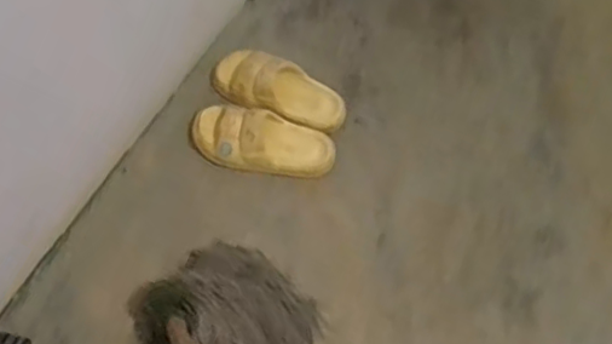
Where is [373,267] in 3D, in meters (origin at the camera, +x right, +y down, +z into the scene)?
(0.119, 0.169, 1.341)

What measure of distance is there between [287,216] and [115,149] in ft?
1.084

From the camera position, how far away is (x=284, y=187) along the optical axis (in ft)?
4.555

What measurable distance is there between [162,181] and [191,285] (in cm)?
24.9

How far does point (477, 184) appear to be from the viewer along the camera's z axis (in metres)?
1.415

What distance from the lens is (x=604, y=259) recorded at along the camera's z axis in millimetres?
1371

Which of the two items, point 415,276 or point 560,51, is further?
point 560,51

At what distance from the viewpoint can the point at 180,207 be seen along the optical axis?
1.382 metres

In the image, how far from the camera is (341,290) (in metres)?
1.328

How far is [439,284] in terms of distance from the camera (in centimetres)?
132.7

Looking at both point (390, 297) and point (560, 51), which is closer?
point (390, 297)

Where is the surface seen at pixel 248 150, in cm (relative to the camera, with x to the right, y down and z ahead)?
(-10.6, -3.9, 139.0)

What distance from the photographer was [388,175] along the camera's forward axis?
4.666ft

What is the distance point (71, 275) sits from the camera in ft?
4.381

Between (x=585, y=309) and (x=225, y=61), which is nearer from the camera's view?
(x=585, y=309)

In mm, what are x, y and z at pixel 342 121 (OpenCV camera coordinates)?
(72, -98, 1461)

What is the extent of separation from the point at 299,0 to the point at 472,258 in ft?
2.091

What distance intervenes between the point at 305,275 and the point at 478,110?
0.474 m

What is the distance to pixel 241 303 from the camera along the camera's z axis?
1.258 meters

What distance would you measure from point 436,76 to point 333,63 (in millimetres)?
206

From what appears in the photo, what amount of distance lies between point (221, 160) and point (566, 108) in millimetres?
673
